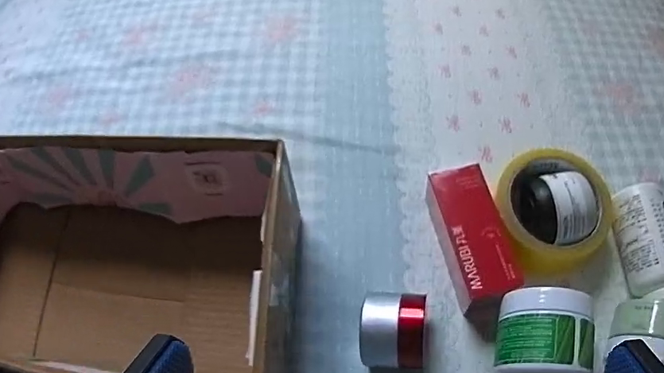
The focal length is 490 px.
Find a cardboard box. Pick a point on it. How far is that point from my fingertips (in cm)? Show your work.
Where the fingertips would meet: at (402, 330), depth ≈ 13.1 cm
Cardboard box: at (469, 227), depth ≈ 34.2 cm
Forward = object depth - fingertip depth = 34.2 - 13.1 = 21.1 cm
Right of the fingertips ≈ 4.7 cm
Down from the fingertips ≈ -1.8 cm
Straight-line distance = √(forward² + right² + down²) = √(21.1² + 4.7² + (-1.8)²) = 21.7 cm
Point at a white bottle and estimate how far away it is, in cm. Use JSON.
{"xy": [654, 270], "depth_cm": 32.7}
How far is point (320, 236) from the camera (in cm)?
37.4
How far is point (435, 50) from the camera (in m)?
0.46
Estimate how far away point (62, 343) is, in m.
0.31
